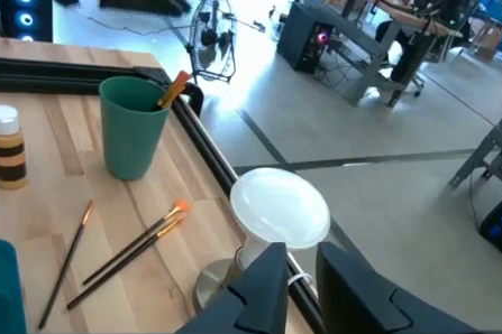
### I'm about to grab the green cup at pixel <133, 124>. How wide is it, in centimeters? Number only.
7.9

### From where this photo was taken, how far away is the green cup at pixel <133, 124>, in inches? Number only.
17.6

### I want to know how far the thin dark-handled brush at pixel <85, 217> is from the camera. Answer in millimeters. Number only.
441

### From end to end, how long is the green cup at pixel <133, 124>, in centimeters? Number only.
13.5

